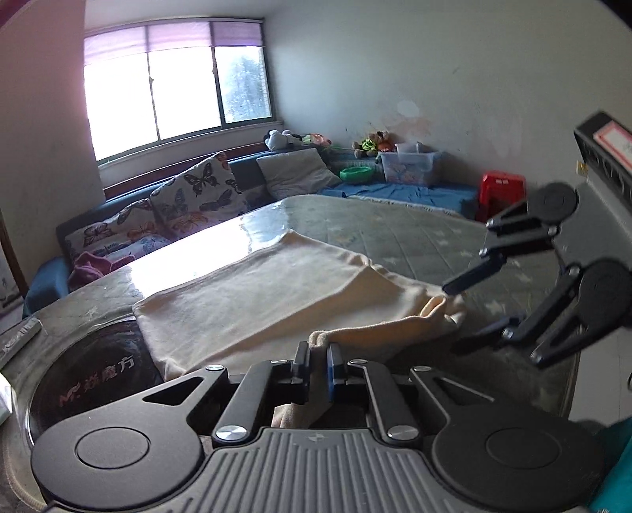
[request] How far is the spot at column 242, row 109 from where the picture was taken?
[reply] 9.0 feet.
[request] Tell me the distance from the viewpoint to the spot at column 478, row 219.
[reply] 5.3 feet.
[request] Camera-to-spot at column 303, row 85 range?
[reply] 8.2 feet.
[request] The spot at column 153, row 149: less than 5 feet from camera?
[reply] No.
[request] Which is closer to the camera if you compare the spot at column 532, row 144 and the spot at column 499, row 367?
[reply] The spot at column 499, row 367.
